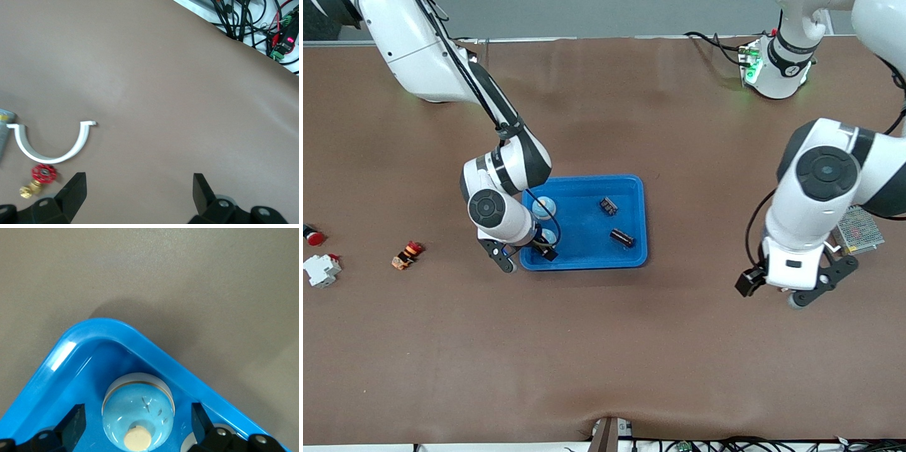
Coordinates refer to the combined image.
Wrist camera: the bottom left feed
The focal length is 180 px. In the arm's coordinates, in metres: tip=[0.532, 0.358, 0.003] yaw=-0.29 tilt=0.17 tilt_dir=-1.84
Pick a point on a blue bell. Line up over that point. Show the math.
Blue bell: at (138, 415)
Where the gripper would land: (138, 406)
Gap right in the picture ≈ 0.002 m
Gap up in the picture ≈ 0.020 m, ignoring height (the point only appears below the landing spot because of the viewpoint)
Picture right, in the arm's axes = (cos(yaw), sin(yaw)) = (cos(-0.29), sin(-0.29)) = (0.958, -0.286)
Picture up, in the arm's axes = (-sin(yaw), cos(yaw)) = (0.286, 0.958)
Move = gap right · picture right + gap up · picture up = 0.002 · (0.958, -0.286) + 0.020 · (0.286, 0.958) = (0.008, 0.019) m
New position = tip + move = (0.532, 0.358) + (0.008, 0.019) = (0.540, 0.377) m
Distance to move = √(0.008² + 0.019²) = 0.021 m
Lined up already (within 0.02 m)? 0.021 ≥ 0.02, so no
